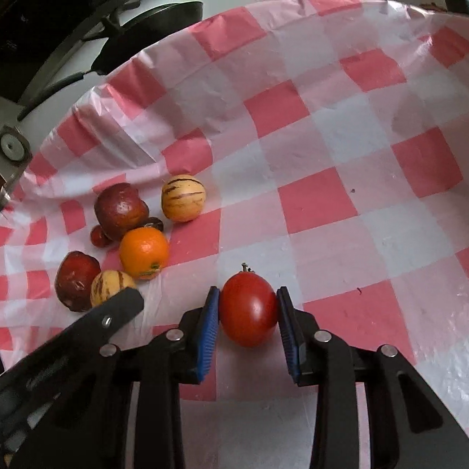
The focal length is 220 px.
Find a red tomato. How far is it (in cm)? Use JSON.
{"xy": [249, 318], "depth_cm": 10.3}
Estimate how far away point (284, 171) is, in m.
0.20
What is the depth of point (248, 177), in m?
0.21
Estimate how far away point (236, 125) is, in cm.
21.6
